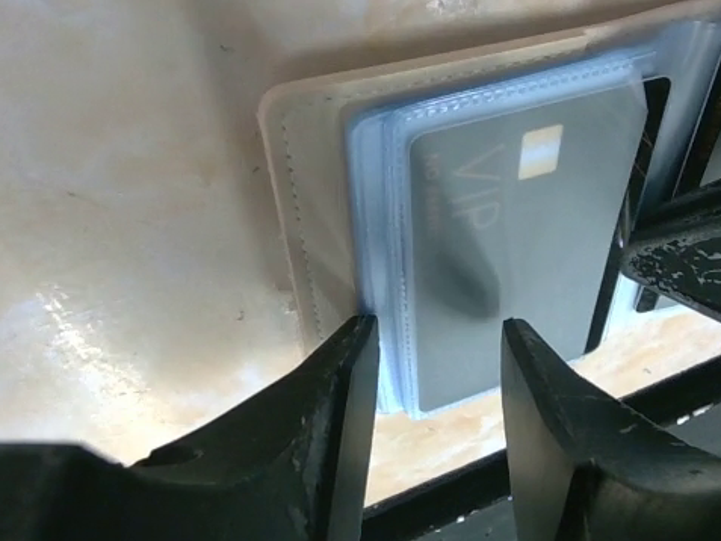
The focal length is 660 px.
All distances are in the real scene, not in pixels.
Please compute the straight-line distance between the point at (387, 410) and the point at (425, 440).
Answer: 0.030 m
Give me the direct distance from the point at (183, 312) to the point at (275, 464).
Answer: 0.073 m
Please compare the point at (304, 298) and the point at (387, 410) and say which is nearer to the camera.
Answer: the point at (304, 298)
The point at (150, 67) from the point at (702, 159), distance?
Answer: 0.117 m
Would you say the point at (183, 312) sits under 0.3 m away from the camera?
Answer: yep
From where this photo was taken, how far away is the point at (425, 440)?
Answer: 0.203 m
